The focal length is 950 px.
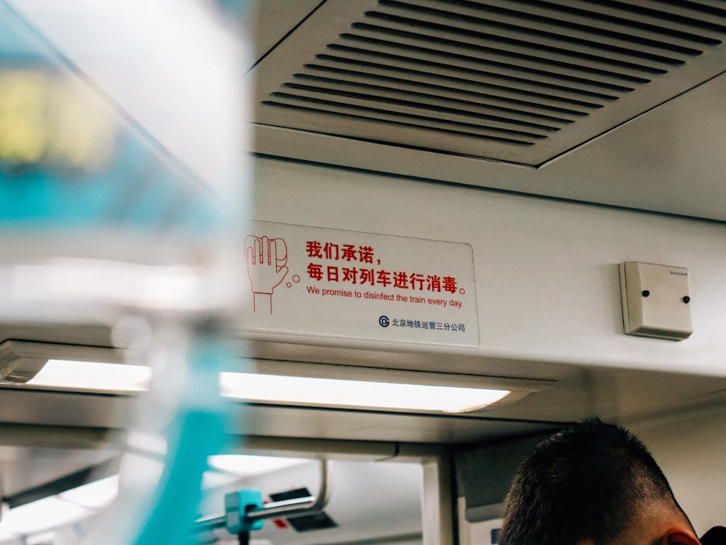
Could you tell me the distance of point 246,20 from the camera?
1.41ft

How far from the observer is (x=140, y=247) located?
1.26ft

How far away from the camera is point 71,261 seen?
0.39m

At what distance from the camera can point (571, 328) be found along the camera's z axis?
221 cm

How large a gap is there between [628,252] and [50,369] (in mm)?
1395

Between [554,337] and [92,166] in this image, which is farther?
[554,337]

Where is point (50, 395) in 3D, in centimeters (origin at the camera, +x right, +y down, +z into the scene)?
(-79, 31, 237)

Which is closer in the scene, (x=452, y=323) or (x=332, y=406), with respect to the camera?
(x=452, y=323)

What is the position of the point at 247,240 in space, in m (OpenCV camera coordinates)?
(-0.23, -0.06, 1.87)

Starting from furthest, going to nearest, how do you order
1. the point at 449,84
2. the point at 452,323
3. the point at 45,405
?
the point at 45,405
the point at 452,323
the point at 449,84

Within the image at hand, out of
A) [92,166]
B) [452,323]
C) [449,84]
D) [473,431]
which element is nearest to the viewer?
[92,166]

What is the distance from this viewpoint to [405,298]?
2.02m

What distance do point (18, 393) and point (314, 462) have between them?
9.10 feet

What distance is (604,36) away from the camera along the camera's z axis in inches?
60.4

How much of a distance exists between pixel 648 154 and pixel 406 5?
0.83 meters

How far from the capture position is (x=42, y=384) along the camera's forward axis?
2.09 metres

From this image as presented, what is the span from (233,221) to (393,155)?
1.62 m

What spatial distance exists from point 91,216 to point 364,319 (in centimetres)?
160

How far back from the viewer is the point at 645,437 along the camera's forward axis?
297cm

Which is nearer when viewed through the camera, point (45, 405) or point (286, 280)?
point (286, 280)

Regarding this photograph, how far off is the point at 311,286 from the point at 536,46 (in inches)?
26.4

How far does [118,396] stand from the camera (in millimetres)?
2416

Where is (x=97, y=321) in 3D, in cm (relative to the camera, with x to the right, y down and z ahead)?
(-12, 2, 41)
